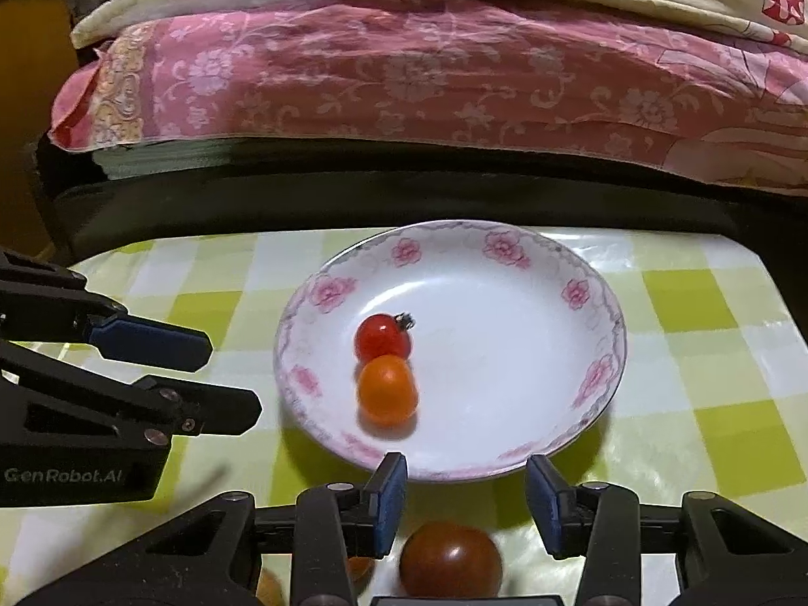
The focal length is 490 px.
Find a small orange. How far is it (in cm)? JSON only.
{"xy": [388, 399], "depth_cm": 22.5}
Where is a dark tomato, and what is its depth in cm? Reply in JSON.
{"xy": [381, 333], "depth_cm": 24.4}
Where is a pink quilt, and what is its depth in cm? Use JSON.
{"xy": [377, 62], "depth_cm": 28.6}
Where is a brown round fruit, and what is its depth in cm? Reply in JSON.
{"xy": [446, 561], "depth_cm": 16.3}
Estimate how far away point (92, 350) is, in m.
0.273
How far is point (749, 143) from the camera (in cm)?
29.2
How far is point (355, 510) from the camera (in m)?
0.104
